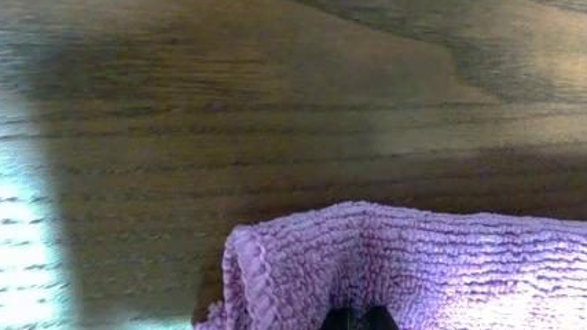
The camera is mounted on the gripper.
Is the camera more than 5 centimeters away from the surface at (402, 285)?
Yes.
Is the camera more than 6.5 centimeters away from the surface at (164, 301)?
Yes.
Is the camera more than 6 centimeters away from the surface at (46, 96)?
Yes.
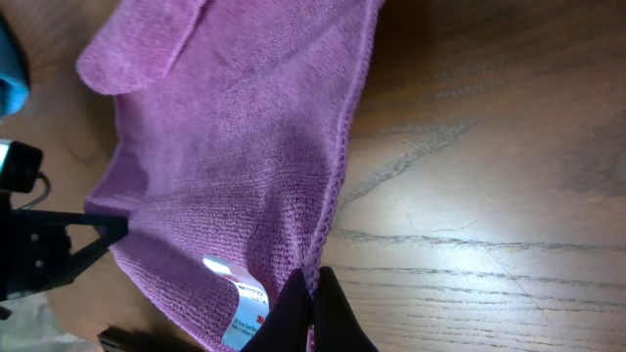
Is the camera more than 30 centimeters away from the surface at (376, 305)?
No.
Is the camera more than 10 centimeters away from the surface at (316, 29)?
Yes.
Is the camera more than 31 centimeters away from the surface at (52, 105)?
Yes.
